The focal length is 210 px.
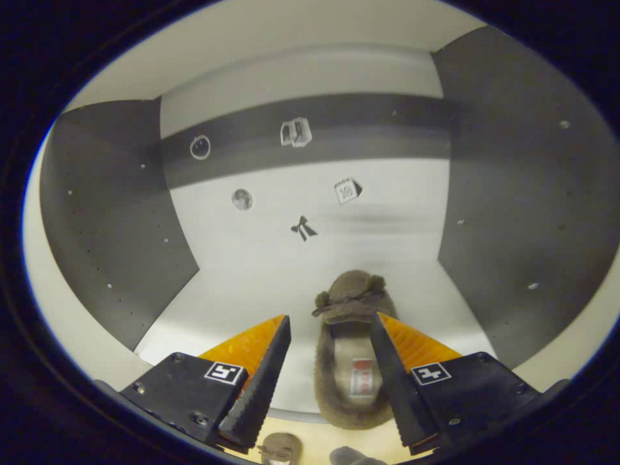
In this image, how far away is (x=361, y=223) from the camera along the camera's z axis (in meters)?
0.335

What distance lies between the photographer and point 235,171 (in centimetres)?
31.6

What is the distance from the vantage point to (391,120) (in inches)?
9.87

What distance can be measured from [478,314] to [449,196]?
0.218m

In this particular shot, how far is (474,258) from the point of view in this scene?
0.215 metres

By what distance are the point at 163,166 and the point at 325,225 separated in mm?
347

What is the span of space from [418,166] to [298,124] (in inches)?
7.92

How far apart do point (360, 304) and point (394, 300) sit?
143 mm

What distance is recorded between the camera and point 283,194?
0.327 meters

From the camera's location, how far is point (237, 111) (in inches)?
10.54

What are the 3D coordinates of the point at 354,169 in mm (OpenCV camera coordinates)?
(67, -109, 296)

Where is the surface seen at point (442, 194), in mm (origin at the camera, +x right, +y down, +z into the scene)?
(219, -74, 288)

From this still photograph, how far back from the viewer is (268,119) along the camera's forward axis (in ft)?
0.897

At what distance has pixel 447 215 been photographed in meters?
0.292

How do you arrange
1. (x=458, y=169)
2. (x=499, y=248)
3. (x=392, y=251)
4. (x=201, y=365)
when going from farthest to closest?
(x=392, y=251) → (x=458, y=169) → (x=499, y=248) → (x=201, y=365)

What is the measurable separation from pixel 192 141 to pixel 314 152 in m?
0.227

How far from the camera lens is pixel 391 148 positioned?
27.2cm

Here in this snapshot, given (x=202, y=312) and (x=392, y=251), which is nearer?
(x=202, y=312)

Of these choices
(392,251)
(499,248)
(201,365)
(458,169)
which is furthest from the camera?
(392,251)

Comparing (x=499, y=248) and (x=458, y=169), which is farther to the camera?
(x=458, y=169)

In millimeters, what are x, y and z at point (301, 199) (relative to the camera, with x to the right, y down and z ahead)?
(-13, -59, 329)

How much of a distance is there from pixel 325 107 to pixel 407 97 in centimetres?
12.9

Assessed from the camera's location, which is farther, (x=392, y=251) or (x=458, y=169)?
(x=392, y=251)
